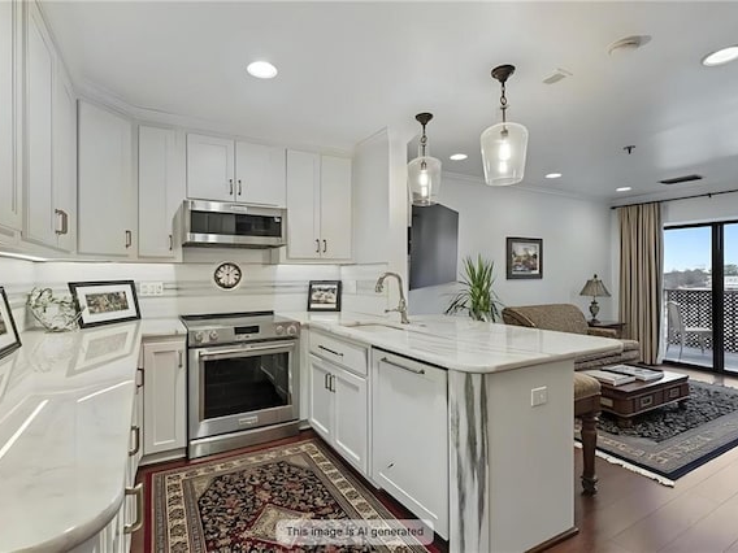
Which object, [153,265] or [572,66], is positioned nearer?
[572,66]

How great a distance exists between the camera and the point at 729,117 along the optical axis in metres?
2.94

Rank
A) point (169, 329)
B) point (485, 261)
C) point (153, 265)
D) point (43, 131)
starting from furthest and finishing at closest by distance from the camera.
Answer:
point (485, 261), point (153, 265), point (169, 329), point (43, 131)

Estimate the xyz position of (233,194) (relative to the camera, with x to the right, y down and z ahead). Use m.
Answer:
(-1.07, -0.65, 2.98)

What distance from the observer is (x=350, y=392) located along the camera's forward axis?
240 centimetres

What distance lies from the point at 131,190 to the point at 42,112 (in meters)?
1.11

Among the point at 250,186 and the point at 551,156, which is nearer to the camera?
the point at 250,186

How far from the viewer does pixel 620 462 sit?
8.81 feet

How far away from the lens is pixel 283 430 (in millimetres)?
2883

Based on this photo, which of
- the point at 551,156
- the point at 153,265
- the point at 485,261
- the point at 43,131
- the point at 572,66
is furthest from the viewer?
the point at 485,261

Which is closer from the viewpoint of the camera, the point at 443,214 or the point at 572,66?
the point at 572,66

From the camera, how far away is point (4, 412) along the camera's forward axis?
3.16 ft

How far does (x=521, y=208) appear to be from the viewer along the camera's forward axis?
5.22 metres

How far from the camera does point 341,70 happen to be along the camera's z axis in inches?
83.6

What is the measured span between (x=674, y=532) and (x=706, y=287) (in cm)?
474

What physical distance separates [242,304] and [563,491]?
2.63m

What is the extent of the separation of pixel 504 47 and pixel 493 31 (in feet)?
0.51

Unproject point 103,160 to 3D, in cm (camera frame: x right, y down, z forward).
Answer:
(-173, -76, 245)

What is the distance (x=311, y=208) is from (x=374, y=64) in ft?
4.78

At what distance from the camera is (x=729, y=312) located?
5.28 metres

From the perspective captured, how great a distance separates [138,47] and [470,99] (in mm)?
1917

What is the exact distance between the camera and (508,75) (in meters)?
2.16

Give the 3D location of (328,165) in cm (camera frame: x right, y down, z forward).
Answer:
(-37, -98, 338)
